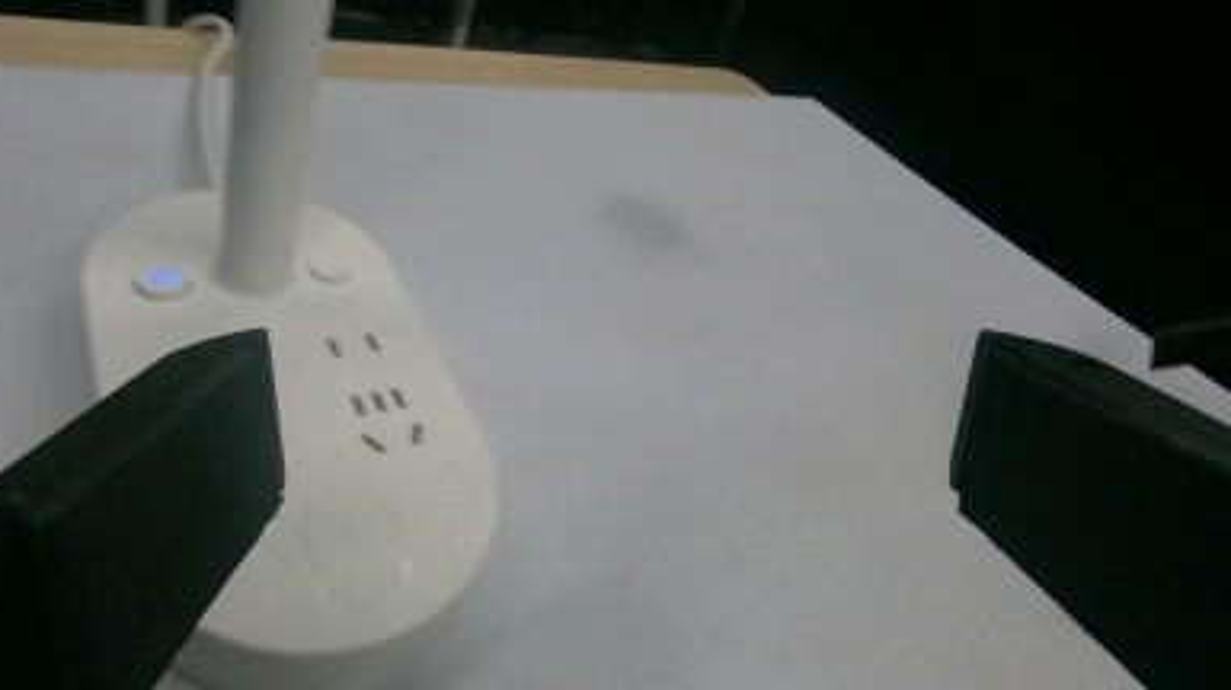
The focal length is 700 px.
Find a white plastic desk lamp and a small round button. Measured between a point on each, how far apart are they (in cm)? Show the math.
White plastic desk lamp: at (231, 260), depth ≈ 21.7 cm
Small round button: at (161, 282), depth ≈ 21.4 cm
Offset in the image plane ≈ 2.2 cm
Depth offset = 21.7 - 21.4 = 0.3 cm
Straight-line distance = sqrt(offset in the image plane^2 + depth offset^2) = sqrt(2.2^2 + 0.3^2) = 2.2 cm
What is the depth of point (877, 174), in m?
0.616
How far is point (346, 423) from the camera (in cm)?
20.2
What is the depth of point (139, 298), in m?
0.210
